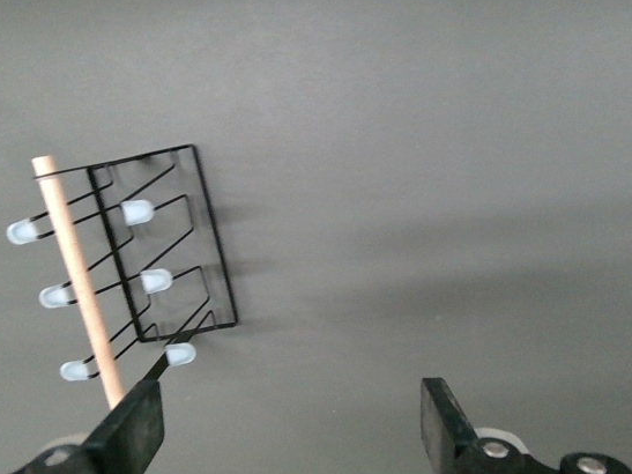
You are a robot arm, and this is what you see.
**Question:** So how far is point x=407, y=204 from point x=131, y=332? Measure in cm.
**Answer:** 38.4 cm

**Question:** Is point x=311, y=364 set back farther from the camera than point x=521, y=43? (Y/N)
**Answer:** Y

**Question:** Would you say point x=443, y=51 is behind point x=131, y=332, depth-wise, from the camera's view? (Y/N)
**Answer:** N

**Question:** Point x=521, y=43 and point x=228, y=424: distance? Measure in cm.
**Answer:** 57.9 cm

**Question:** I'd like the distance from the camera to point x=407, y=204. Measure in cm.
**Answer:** 51.1 cm

